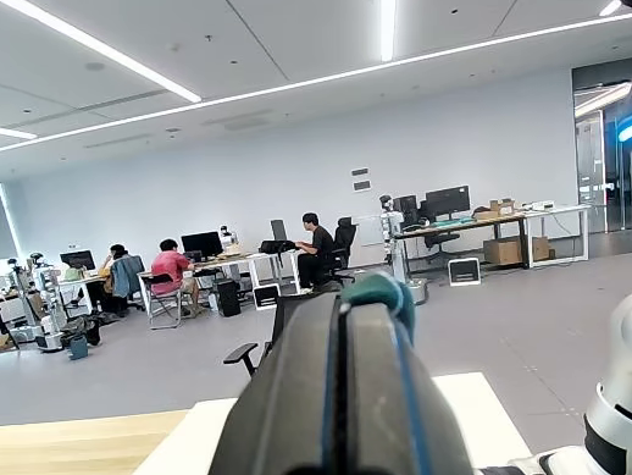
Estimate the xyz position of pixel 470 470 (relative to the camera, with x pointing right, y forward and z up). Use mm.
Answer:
(24, 54, -36)

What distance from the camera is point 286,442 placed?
5.4 cm

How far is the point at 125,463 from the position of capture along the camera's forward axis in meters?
0.676

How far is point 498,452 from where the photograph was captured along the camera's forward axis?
537 millimetres

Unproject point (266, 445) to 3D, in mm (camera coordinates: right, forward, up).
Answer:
(-8, 55, -32)

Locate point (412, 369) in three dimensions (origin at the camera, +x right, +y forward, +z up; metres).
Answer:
(0.018, 0.067, -0.025)

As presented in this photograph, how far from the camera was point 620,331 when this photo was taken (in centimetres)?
31.1

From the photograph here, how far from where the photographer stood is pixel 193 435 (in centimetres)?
72.5

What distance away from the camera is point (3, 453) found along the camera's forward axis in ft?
2.528

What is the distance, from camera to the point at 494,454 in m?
0.532

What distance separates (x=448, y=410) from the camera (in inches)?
2.47

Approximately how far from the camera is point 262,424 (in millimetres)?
59
